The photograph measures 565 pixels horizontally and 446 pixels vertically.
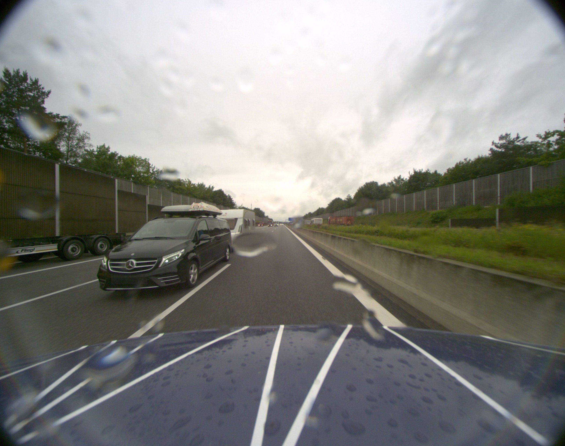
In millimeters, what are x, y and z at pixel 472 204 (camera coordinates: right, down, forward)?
(33128, -3124, 35147)

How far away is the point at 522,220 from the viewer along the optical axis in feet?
63.1

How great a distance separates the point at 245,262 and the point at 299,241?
8.77 m

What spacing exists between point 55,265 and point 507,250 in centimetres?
1629

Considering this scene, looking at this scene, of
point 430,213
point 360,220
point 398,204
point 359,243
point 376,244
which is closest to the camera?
point 376,244

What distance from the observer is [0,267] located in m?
7.78

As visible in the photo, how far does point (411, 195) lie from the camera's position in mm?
53125

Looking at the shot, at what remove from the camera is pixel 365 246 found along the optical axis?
627cm

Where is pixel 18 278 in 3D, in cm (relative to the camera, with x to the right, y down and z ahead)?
(-951, 201, 721)

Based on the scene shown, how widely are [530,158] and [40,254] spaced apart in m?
52.5

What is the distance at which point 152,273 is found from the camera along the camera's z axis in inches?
164

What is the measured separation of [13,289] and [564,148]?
1851 inches

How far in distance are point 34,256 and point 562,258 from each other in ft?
52.3

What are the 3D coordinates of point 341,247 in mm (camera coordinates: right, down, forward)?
(2360, 975, 8084)

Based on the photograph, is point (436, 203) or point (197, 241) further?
point (436, 203)

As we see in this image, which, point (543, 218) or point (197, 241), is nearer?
point (197, 241)

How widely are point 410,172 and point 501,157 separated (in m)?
24.4

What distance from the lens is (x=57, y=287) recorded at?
5.97 m

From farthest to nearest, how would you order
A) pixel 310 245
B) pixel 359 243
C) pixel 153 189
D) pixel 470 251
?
1. pixel 153 189
2. pixel 310 245
3. pixel 359 243
4. pixel 470 251

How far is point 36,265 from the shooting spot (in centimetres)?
983

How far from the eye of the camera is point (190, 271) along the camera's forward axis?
4.93m

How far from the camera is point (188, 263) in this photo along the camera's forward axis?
16.0 feet
